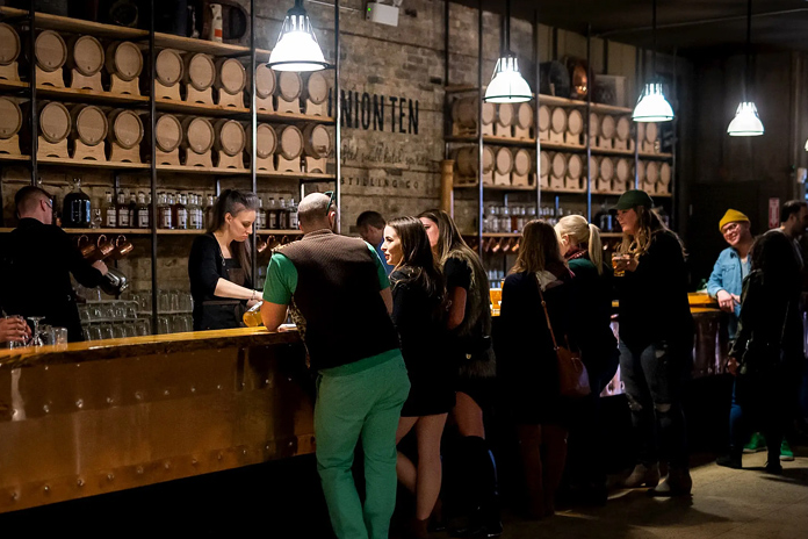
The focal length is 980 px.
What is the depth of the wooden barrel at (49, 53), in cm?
578.1
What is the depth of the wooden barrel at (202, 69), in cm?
657.0
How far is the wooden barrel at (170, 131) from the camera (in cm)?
646.1
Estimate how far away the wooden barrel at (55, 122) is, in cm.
584.8
